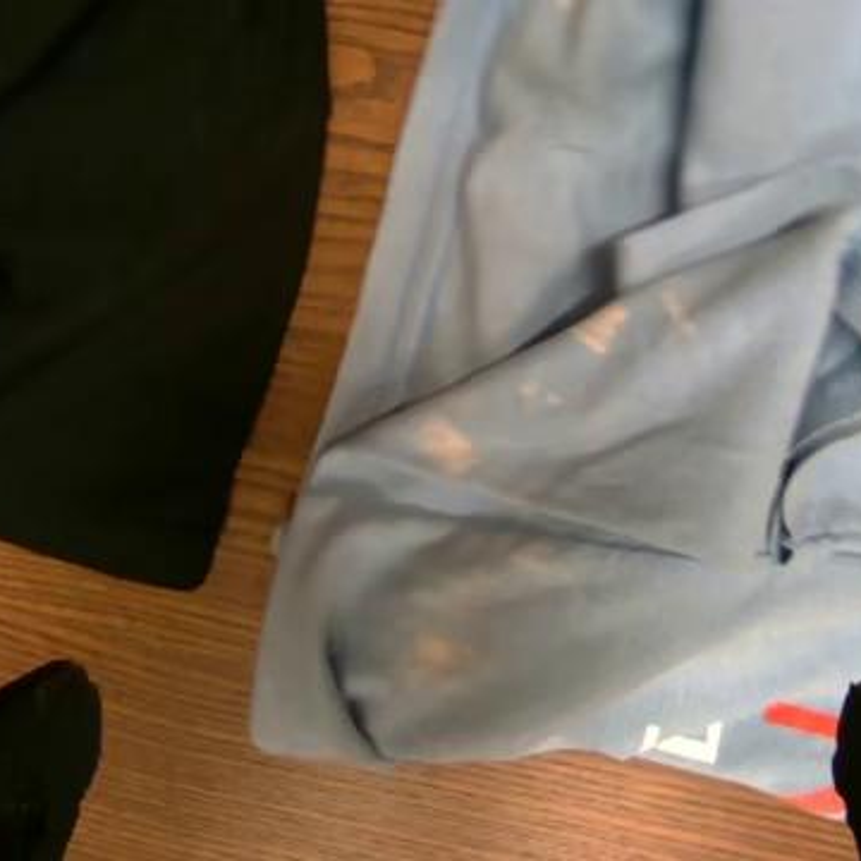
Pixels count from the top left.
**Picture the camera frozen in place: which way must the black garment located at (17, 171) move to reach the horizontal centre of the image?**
Right

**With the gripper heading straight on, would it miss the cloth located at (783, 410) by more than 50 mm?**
Yes

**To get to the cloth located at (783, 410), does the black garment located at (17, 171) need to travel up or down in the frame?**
Down

